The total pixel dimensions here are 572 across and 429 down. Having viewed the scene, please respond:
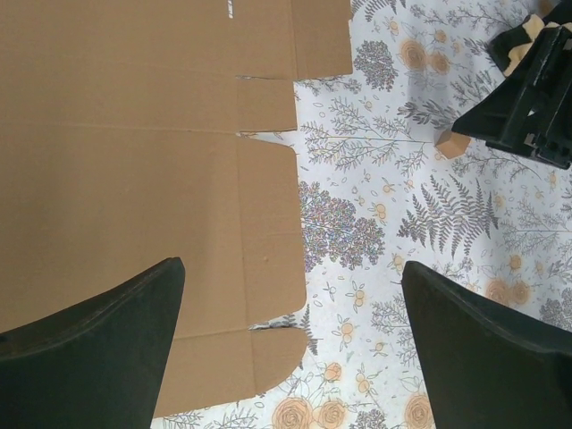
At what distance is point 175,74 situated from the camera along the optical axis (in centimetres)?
35.7

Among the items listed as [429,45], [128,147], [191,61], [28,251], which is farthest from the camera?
[429,45]

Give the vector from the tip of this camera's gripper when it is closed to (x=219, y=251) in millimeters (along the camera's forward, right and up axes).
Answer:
(200, -63, -13)

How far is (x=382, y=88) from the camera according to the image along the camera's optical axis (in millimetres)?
440

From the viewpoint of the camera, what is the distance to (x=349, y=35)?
0.395 metres

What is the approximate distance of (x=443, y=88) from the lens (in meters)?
0.473

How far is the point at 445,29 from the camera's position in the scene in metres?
0.489

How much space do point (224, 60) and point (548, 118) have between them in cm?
29.6

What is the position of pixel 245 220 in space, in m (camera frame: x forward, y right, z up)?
(0.361, -0.038, -0.006)

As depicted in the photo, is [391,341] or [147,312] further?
[391,341]

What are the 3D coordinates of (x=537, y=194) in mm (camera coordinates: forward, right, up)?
(510, 345, 27)

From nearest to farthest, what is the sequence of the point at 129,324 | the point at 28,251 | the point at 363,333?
1. the point at 129,324
2. the point at 28,251
3. the point at 363,333

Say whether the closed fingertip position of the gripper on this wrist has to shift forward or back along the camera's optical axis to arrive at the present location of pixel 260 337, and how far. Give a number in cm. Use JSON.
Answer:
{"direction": "forward", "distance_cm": 20.0}

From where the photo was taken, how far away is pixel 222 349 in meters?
0.338

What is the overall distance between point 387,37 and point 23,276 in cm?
43.9

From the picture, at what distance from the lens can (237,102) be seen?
37.4 centimetres

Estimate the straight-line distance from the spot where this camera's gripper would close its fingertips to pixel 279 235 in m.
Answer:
0.219

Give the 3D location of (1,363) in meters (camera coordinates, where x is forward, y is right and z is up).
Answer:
(0.059, -0.043, -0.023)

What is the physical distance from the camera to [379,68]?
0.442 metres

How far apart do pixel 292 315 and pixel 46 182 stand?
0.776 ft

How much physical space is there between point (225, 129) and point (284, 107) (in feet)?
0.215

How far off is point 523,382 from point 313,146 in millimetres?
345

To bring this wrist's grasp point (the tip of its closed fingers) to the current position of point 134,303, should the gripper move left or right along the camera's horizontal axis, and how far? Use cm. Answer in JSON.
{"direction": "left", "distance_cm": 4.5}

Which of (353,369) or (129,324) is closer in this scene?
(129,324)

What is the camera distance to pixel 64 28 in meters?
0.330

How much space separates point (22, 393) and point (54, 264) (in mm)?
276

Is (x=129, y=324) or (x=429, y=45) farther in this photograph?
(x=429, y=45)
